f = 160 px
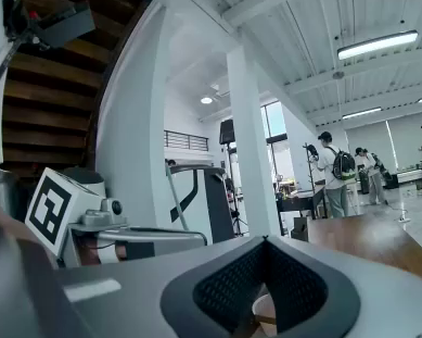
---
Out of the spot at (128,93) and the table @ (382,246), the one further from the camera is the spot at (128,93).
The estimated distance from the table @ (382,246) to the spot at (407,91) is 15.4 feet.
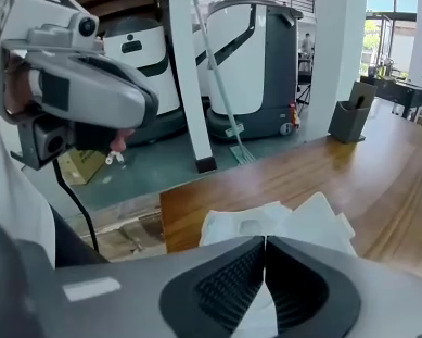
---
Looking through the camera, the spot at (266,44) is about 2.9 feet away.
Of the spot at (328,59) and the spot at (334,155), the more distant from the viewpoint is the spot at (328,59).
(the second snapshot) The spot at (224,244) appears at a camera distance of 0.3 feet.
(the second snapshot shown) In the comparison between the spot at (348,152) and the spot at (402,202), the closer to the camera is the spot at (402,202).
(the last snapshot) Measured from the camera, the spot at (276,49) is 2.9 feet away.
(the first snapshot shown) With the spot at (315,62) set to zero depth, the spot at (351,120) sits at 4.5 feet.
